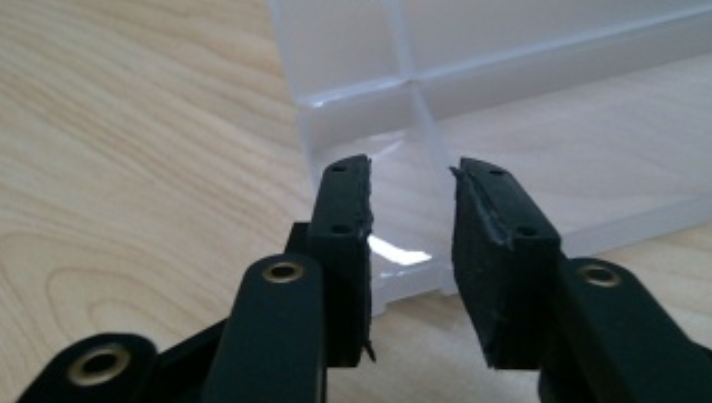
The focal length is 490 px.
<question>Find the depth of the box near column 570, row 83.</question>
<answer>About 182 mm.</answer>
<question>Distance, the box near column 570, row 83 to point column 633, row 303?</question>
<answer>About 140 mm.</answer>
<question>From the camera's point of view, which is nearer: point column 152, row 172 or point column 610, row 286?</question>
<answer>Point column 610, row 286.</answer>
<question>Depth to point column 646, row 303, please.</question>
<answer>About 64 mm.</answer>
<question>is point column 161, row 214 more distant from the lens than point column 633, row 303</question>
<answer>Yep.</answer>
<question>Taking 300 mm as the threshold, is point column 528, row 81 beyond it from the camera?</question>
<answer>Nope.</answer>
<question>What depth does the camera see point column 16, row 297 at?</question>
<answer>About 160 mm.</answer>
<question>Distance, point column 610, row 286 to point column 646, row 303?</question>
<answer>About 5 mm.</answer>
